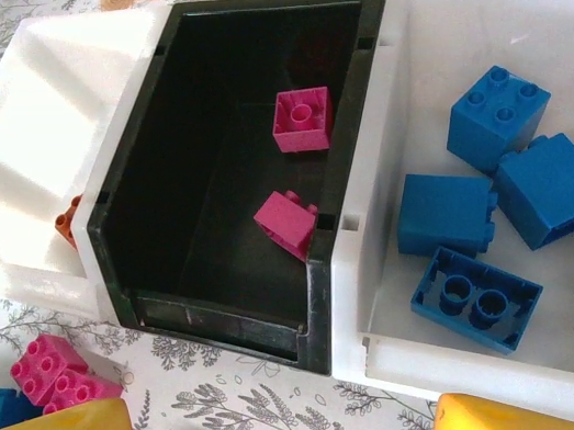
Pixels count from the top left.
The blue lego at <495, 119> stays put; if you carried the magenta brick at <302, 128> there, would you move it right or left across the image?
Answer: right
If we drive the gripper forward 5 in, do the fingertips stop short of the point where they'd be even with the magenta brick at <302, 128>? (Y/N)
Answer: Y
